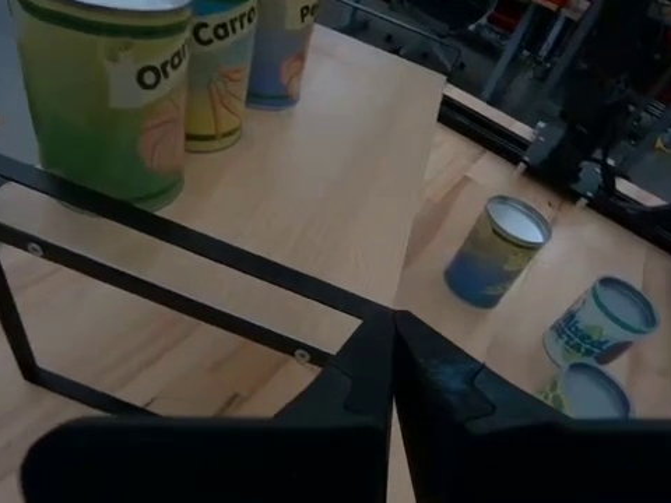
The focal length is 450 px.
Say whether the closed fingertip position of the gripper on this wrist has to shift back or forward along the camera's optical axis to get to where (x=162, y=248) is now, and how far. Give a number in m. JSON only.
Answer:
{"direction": "forward", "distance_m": 0.112}

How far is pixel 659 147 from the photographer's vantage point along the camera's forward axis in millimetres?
3537

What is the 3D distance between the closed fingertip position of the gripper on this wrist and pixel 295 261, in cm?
13.4

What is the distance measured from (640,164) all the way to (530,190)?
3247mm

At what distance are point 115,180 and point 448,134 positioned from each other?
629 millimetres

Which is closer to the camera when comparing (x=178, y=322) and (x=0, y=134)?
(x=178, y=322)

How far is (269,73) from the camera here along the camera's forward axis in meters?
0.319

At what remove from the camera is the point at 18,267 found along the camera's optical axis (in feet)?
1.196

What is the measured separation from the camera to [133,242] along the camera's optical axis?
21.9cm

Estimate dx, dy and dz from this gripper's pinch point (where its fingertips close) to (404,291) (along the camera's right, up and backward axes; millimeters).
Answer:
(56, -20, -349)

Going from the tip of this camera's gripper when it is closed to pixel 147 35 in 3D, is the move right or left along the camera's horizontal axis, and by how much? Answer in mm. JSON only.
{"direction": "left", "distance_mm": 87}

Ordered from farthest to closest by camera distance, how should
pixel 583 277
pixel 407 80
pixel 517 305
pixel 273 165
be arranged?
pixel 583 277, pixel 517 305, pixel 407 80, pixel 273 165

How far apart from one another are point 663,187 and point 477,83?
1.502 meters

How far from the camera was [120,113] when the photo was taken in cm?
19.3

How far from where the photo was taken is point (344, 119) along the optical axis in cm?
36.1

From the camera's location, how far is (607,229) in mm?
668

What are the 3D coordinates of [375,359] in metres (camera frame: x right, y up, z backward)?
(0.007, -0.018, -0.076)

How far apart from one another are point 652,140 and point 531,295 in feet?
12.047

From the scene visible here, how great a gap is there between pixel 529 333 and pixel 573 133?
0.369 meters

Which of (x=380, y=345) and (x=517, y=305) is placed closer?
(x=380, y=345)

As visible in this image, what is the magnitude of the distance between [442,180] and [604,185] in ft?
0.966

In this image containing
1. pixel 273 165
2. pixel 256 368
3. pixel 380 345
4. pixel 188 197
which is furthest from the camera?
pixel 256 368

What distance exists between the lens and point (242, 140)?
302mm

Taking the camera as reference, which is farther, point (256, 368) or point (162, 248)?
point (256, 368)

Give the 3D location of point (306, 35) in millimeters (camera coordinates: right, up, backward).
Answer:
(-19, 149, -313)

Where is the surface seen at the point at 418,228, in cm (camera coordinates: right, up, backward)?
(10.0, 2.7, -54.0)

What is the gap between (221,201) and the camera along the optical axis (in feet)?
0.836
